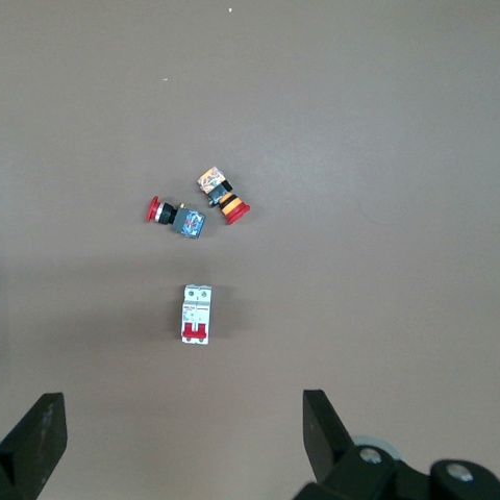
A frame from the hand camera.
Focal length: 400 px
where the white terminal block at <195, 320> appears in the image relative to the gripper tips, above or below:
above
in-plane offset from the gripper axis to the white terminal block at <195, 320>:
left by 6 mm; down by 72 mm
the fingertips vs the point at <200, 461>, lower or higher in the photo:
higher
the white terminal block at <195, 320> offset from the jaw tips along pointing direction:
359 mm
